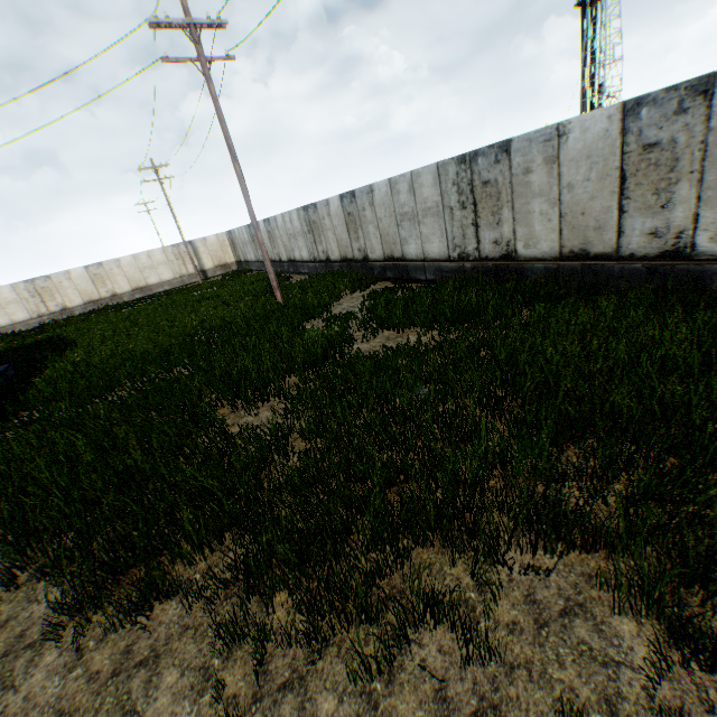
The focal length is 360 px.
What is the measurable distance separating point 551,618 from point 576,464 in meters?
1.82

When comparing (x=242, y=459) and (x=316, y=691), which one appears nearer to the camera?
(x=316, y=691)

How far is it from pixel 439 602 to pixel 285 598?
1.50 meters

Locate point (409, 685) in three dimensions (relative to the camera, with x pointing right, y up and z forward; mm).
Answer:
(367, -2354, 2584)

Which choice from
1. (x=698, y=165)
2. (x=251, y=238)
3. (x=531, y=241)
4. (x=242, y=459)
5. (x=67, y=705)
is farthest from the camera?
(x=251, y=238)

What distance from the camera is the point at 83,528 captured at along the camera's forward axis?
184 inches

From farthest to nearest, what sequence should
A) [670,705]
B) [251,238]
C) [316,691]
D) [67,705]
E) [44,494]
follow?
[251,238] → [44,494] → [67,705] → [316,691] → [670,705]

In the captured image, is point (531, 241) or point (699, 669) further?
point (531, 241)

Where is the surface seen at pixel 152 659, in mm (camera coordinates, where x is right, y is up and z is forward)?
(-1813, -2653, 3162)

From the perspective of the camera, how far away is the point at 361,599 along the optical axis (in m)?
2.95

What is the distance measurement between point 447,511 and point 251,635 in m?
2.09

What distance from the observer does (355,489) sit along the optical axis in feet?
13.2

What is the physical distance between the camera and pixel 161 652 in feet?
10.5

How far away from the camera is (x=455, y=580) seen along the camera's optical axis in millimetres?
3182

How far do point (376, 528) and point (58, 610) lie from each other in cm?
349

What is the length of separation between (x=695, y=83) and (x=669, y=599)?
769 cm

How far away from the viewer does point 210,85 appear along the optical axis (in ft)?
38.2

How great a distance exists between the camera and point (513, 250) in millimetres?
9711

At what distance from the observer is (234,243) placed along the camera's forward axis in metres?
33.4

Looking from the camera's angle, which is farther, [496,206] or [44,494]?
[496,206]

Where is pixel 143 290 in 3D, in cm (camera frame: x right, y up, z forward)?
(-1928, 609, 3222)

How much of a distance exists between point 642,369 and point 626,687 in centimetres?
393

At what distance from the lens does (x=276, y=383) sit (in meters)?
7.14
